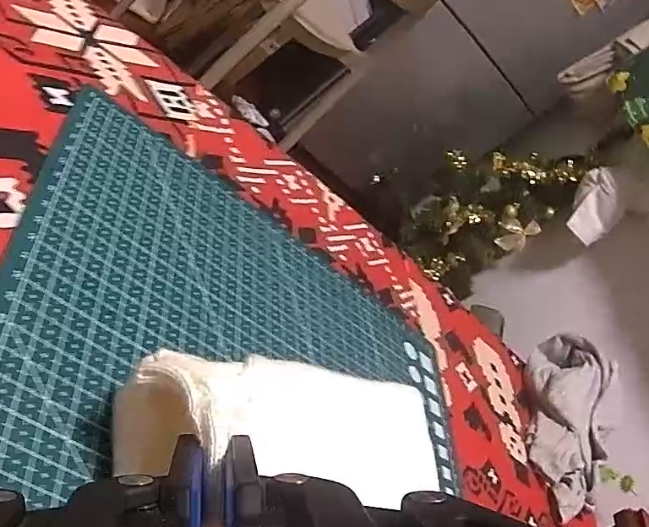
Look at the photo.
(1) Is the white cloth seen at <337, 417> or point <194, 199> the nearer one?
Solution: the white cloth seen at <337, 417>
(2) the depth at point <471, 208> in inches?
Solution: 65 inches
(3) How far would I have to move to get from the green cutting mat seen at <151, 257> to the white cloth seen at <337, 417> in a straight line in inches?
Solution: 5 inches
(4) the depth at the grey garment seen at <565, 409> in inches?
Solution: 22 inches
(5) between point <328, 156> and the green cutting mat seen at <151, 257> which is further from camera
Solution: point <328, 156>
(6) Guess how far point <235, 76> is from the lens. (in inches)
Solution: 68 inches
(7) Which lies at a shorter distance from the camera: point <34, 459> or point <515, 464>?
Solution: point <34, 459>
